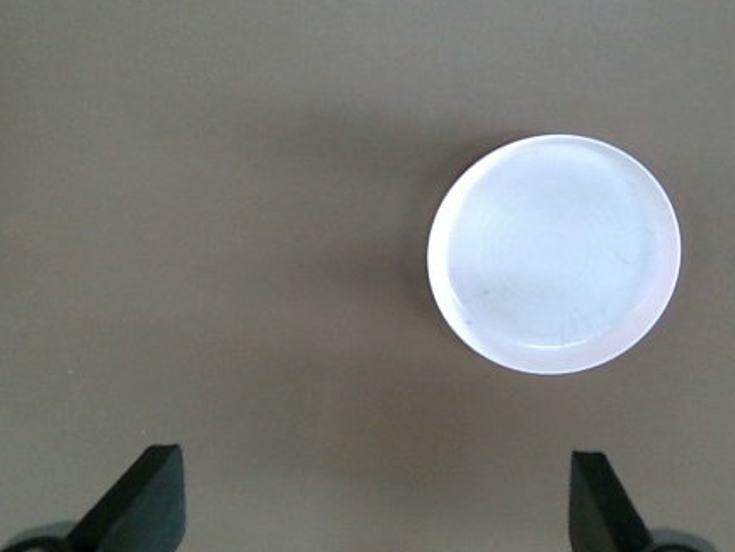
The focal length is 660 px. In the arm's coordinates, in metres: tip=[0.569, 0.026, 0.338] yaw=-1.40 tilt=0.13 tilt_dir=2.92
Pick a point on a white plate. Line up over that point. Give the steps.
White plate: pixel (552, 258)
Where the gripper would land: (430, 196)
Error right in the image: about 0.091 m
Error up in the image: about -0.046 m
Image right, in the arm's axes = (cos(yaw), sin(yaw)) = (cos(-1.40), sin(-1.40)) = (0.170, -0.985)
Image up, in the arm's axes = (-sin(yaw), cos(yaw)) = (0.985, 0.170)
Move = error right * image right + error up * image up = 0.091 * (0.170, -0.985) + (-0.046) * (0.985, 0.170) = (-0.030, -0.097) m
Target = tip + move = (0.569, 0.026) + (-0.030, -0.097) = (0.539, -0.071) m
Distance to move = sqrt((-0.030)^2 + (-0.097)^2) = 0.102 m
Lined up to begin with (within 0.02 m)? 0.102 >= 0.02, so no
